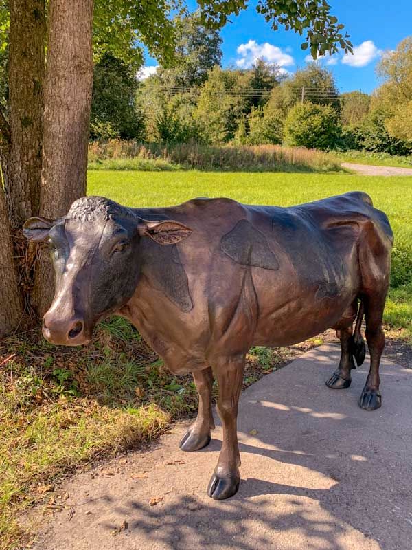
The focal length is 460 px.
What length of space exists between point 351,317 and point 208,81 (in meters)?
54.5

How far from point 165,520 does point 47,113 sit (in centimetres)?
340

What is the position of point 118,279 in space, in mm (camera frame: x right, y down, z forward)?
(-426, 22, 2219)

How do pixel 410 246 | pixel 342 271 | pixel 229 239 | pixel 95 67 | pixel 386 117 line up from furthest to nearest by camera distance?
pixel 386 117 → pixel 95 67 → pixel 410 246 → pixel 342 271 → pixel 229 239

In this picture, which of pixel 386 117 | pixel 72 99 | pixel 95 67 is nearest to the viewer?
pixel 72 99

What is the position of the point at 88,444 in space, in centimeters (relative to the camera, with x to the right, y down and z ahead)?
(-85, 123, 330)

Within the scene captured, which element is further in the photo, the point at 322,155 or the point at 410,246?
the point at 322,155

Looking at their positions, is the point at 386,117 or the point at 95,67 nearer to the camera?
the point at 95,67

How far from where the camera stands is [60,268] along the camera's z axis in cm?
211

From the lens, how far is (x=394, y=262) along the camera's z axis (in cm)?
845

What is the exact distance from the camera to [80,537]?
8.17 feet

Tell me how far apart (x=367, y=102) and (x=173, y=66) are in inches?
2377

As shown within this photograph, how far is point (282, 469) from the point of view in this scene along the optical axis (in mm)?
3068

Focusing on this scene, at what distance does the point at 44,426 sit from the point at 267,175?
23.2m

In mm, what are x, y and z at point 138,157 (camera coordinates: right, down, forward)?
(-3976, -6922, 26797)

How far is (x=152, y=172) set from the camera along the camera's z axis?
23734mm

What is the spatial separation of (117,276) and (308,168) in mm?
31859

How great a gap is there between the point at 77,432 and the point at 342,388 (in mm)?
2355

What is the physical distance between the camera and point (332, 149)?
50.8 metres

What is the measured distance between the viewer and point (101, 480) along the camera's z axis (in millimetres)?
3000

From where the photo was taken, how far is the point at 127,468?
312cm

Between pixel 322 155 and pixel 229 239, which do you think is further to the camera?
pixel 322 155

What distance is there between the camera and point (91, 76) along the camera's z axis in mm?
4141
